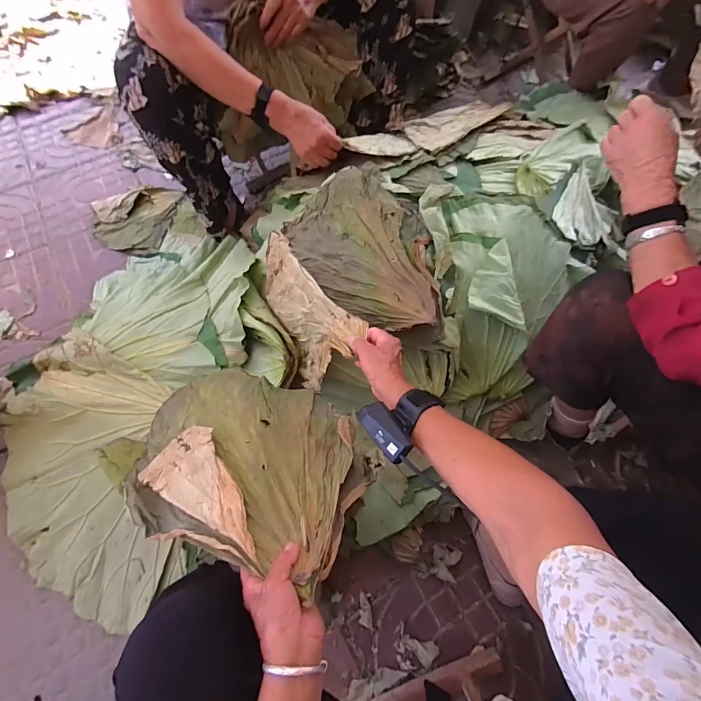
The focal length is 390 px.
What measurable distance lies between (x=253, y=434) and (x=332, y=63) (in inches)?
31.90

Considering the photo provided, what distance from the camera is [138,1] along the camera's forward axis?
65.5 cm

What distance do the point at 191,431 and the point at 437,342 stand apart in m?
0.43

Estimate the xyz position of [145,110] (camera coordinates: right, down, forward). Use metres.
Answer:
(-0.381, -0.446, 0.721)

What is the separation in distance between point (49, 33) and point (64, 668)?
7.186ft

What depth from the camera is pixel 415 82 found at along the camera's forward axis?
1.24 meters

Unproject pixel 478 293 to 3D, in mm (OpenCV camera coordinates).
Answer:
(241, -107, 730)

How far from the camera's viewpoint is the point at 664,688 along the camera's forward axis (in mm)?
186

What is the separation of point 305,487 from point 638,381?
1.589 ft

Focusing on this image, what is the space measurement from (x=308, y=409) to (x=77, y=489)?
54.0 centimetres

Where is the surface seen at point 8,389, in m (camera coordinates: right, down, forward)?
(-0.699, 0.080, 0.792)

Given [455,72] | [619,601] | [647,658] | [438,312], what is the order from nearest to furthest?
[647,658] < [619,601] < [438,312] < [455,72]

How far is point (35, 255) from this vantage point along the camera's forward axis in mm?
1140

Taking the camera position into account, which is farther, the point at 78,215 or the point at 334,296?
the point at 78,215

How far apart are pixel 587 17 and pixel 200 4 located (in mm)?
968

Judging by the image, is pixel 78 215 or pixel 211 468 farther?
pixel 78 215

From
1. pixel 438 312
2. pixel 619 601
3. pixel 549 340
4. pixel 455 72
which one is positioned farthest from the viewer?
pixel 455 72

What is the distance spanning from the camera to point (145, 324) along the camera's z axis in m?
0.87

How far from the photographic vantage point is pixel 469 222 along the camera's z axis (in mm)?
764

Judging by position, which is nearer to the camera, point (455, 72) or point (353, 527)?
point (353, 527)

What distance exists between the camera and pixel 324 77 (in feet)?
2.87

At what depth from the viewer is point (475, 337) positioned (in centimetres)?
76.1

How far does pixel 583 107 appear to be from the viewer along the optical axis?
1.20 m
